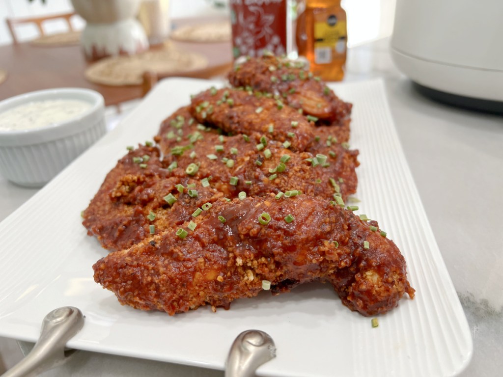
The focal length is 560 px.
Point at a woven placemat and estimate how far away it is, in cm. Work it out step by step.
Location: (143, 65)
Opposite edges: (85, 75), (205, 58)
Apparent size = sqrt((205 - 85)**2 + (75 - 58)**2) = 121 px
Real size ~ 36.0 cm
Distance = focal length * real size / apparent size = 560 * 36.0 / 121 = 166.6 cm
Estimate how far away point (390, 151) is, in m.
1.050
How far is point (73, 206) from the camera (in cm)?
96.4
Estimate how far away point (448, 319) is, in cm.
77.7
